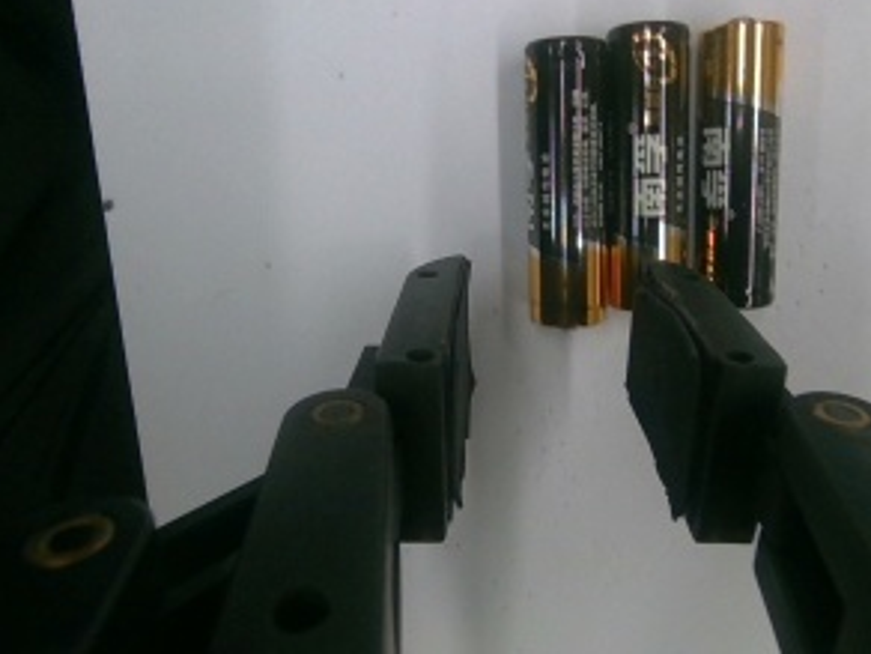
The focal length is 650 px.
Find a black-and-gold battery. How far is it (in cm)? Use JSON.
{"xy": [648, 46], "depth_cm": 10.6}
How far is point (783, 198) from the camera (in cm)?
12.5
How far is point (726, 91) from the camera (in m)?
0.109
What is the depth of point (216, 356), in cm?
12.5
